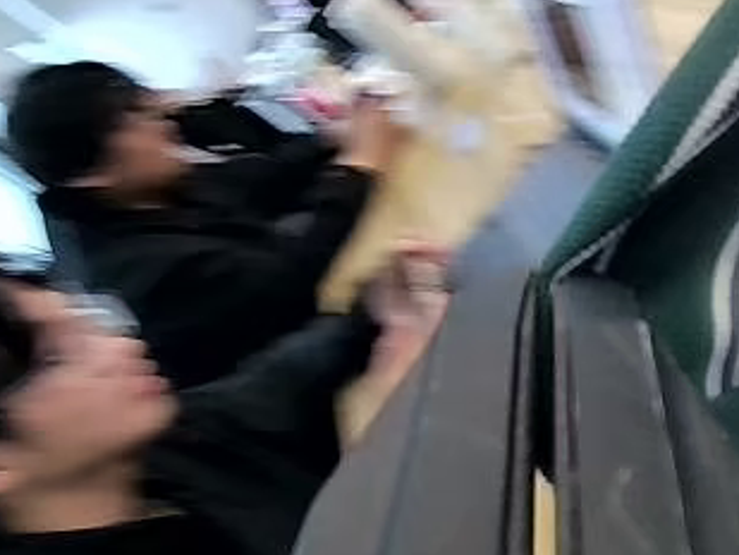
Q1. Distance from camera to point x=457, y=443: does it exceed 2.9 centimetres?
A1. yes

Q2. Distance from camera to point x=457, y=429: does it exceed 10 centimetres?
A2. no

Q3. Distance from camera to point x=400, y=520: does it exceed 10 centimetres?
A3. no

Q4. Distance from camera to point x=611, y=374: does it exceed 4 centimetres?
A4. yes

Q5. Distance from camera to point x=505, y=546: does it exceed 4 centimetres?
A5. yes

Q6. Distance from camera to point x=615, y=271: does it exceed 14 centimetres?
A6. no

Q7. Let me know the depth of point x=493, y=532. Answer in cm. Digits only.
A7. 6.1

